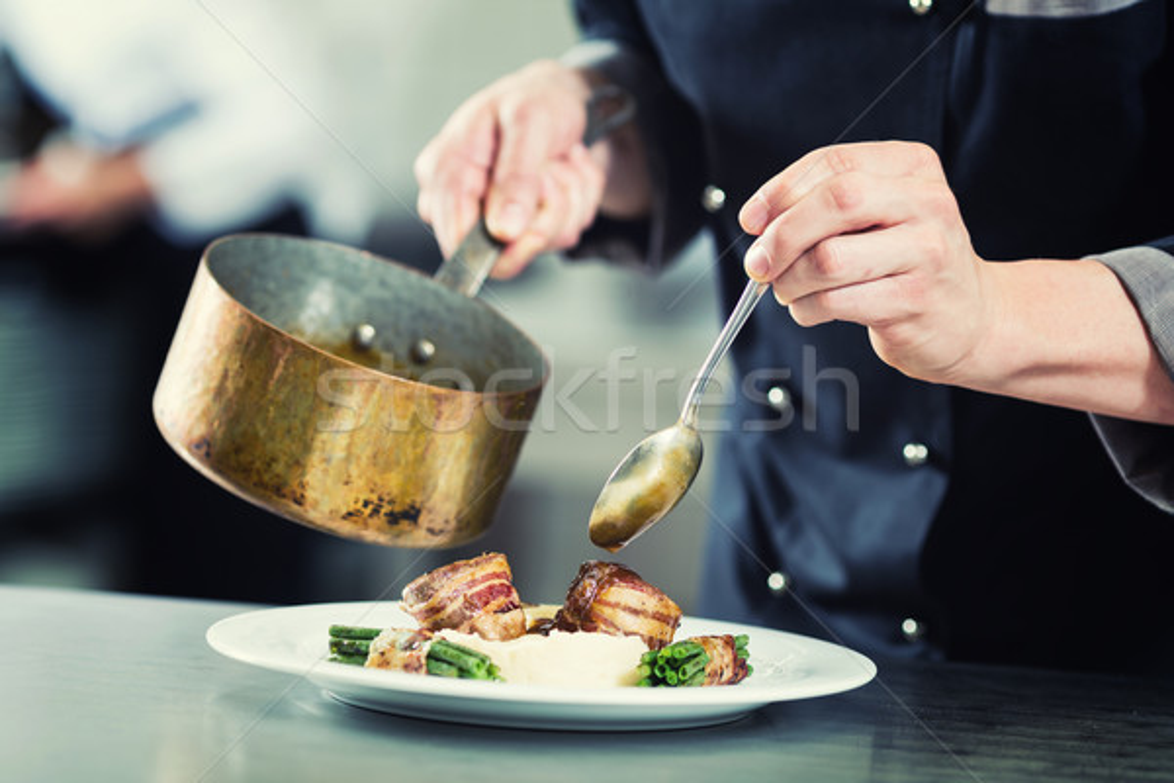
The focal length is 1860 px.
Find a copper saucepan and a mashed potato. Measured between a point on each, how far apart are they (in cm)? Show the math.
Copper saucepan: at (353, 384), depth ≈ 82.7 cm
Mashed potato: at (560, 658), depth ≈ 75.9 cm
Offset across the image ≈ 14.6 cm
Depth offset = 82.7 - 75.9 = 6.8 cm
Straight-line distance = √(offset across the image² + depth offset²) = √(14.6² + 6.8²) = 16.1 cm
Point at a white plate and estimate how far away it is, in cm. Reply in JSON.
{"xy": [537, 701], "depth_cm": 69.7}
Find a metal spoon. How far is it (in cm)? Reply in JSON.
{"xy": [662, 455], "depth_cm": 89.5}
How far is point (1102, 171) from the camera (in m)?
1.054
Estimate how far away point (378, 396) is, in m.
0.833
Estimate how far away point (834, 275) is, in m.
0.795
